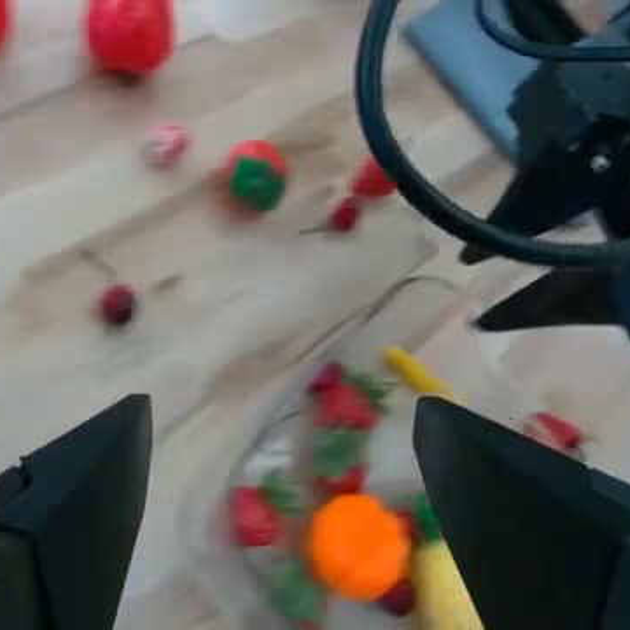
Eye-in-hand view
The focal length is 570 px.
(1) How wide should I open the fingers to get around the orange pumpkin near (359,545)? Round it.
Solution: Approx. 5 cm.
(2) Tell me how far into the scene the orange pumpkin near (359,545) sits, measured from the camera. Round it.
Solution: Approx. 29 cm.
